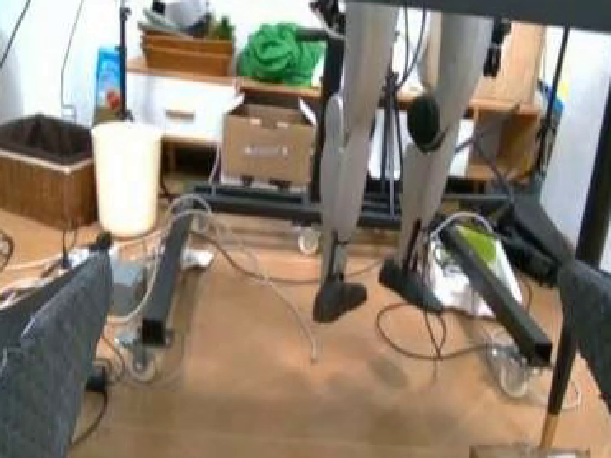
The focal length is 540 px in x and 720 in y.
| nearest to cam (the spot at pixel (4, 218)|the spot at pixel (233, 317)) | the spot at pixel (233, 317) |
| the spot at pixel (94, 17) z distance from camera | 2.51 metres |
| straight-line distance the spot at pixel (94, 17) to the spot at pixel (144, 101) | 0.50 metres |
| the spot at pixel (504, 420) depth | 1.36 metres |
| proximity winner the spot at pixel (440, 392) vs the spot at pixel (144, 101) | the spot at pixel (440, 392) |
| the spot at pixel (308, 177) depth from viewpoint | 2.17 metres |
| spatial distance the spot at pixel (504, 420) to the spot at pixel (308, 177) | 1.09 metres |
